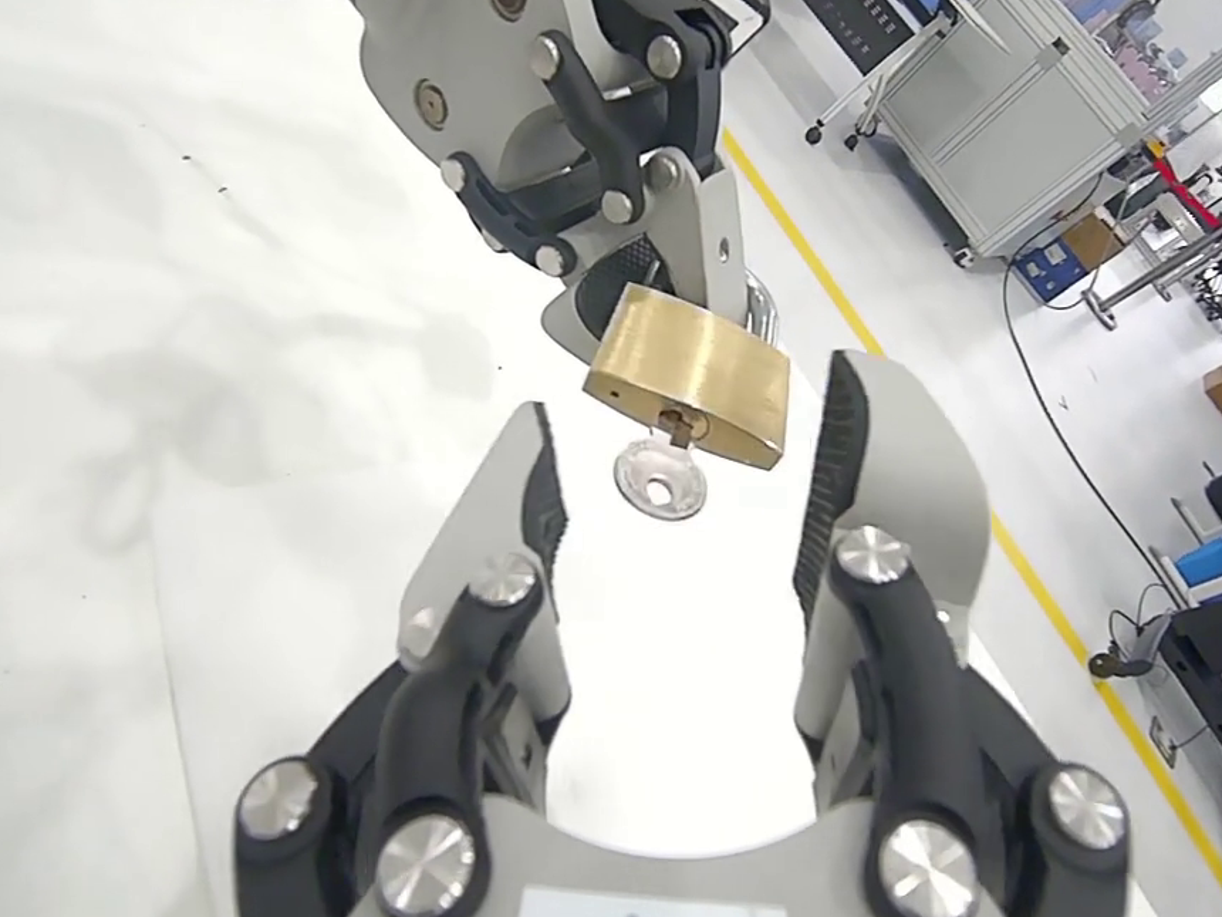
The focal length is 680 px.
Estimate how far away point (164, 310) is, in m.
0.288
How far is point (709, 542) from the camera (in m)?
0.393
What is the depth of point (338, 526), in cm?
28.6
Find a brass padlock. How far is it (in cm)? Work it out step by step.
Position in the image: (687, 381)
Endpoints: (602, 335), (786, 419)
Apparent span = √((786 − 602)² + (419 − 335)²) = 202 px
Real span ≈ 4.6 cm
Distance from the camera = focal length × real span / apparent span = 680 × 4.6 / 202 = 15.5 cm
